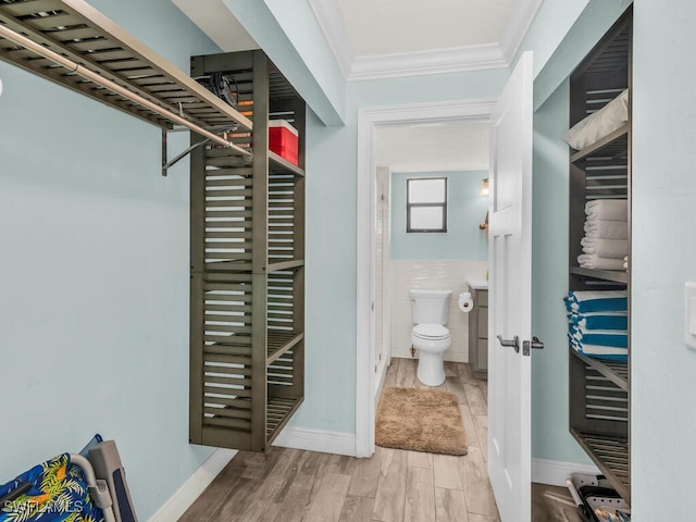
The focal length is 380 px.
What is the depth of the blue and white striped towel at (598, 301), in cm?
170.0
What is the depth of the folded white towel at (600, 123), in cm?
160.1
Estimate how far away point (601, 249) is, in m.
1.646
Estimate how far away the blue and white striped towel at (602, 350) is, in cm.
166.3
